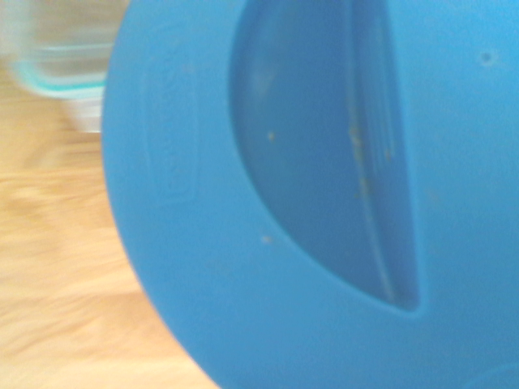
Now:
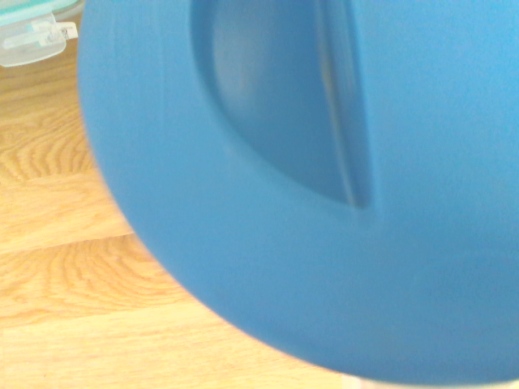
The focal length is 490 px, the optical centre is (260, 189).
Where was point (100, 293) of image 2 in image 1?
[154, 342]
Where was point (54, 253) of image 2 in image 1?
[113, 300]
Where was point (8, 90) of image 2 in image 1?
[76, 142]
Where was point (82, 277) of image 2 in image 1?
[137, 327]
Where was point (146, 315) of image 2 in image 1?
[195, 365]
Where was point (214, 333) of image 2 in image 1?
out of view
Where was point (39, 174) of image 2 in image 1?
[102, 225]
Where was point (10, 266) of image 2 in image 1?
[70, 309]
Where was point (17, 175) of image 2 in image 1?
[81, 224]
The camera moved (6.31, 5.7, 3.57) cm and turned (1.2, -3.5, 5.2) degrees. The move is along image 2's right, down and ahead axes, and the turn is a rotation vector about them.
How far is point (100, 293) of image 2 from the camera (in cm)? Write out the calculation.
In image 1: (154, 342)
Lens distortion: small
Without the rotation = (154, 342) rotated by (-1.2, 3.5, -5.2) degrees = (199, 359)
Parallax in x = 199 - 100 = 99 px
Pixels from centre = 199 - 260 = -61 px
Depth = (focal length * move right - pixels from centre * move ahead) / parallax = (490 * 6.31 - (-61) * 3.57) / 99 = (3091.9 - (-217.77)) / 99 = 3309.67 / 99 = 33.4 cm
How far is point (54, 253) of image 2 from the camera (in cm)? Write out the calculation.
In image 1: (113, 300)
Lens distortion: small
Without the rotation = (113, 300) rotated by (-1.2, 3.5, -5.2) degrees = (155, 320)
Parallax in x = 155 - 54 = 101 px
Pixels from centre = 155 - 260 = -105 px
Depth = (focal length * move right - pixels from centre * move ahead) / parallax = (490 * 6.31 - (-105) * 3.57) / 101 = (3091.9 - (-374.85)) / 101 = 3466.75 / 101 = 34.3 cm
